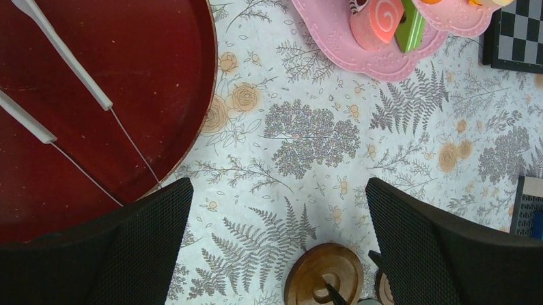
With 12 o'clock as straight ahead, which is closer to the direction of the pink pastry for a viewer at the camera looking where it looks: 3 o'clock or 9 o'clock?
3 o'clock.

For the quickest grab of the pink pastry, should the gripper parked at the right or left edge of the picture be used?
Right.

